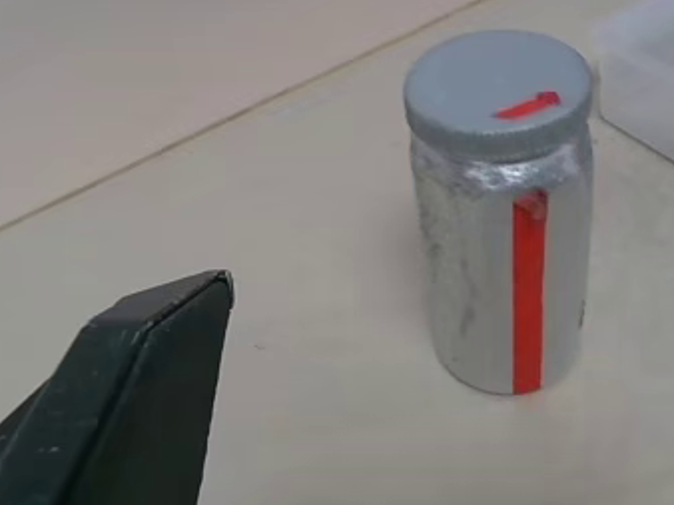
Question: Any idea how wide the jar near 501,222 is?
a: 9.6 cm
b: 21.2 cm
c: 4.4 cm
d: 46.6 cm
Answer: c

Question: Please report the distance between the lens and the jar near 501,222.
a: 10.9 cm
b: 19.4 cm
c: 6.2 cm
d: 3.5 cm
Answer: b

Question: Along its longest axis, how long is the jar near 501,222?
a: 6.3 cm
b: 10.1 cm
Answer: b

Question: Range to the lid near 497,100?
a: 38.0 cm
b: 26.7 cm
c: 18.7 cm
Answer: c

